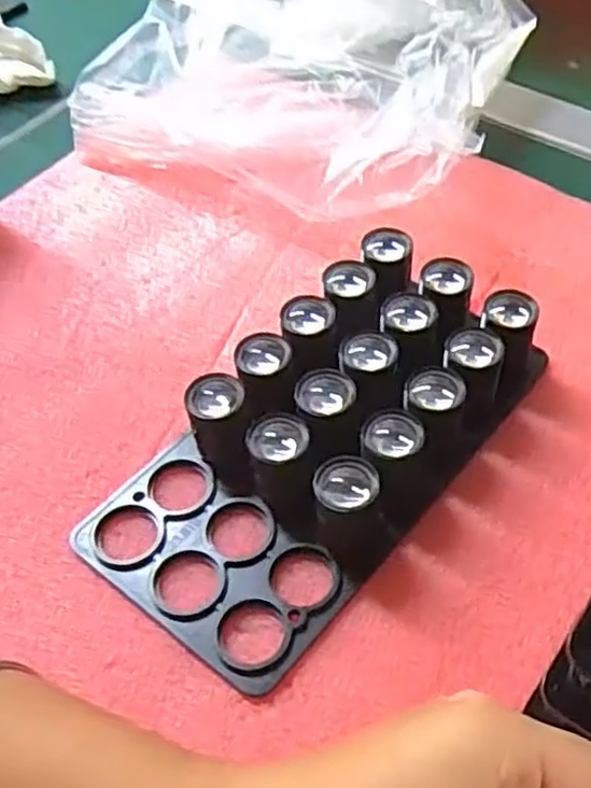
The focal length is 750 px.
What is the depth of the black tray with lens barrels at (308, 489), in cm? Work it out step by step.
Opposite edges: (468, 264), (161, 627)
Actual span ≈ 18.7 cm
Apparent span = √((468 - 161)² + (627 - 264)²) = 475 px
Depth = focal length × actual span / apparent span = 750 × 18.7 / 475 = 29.5 cm
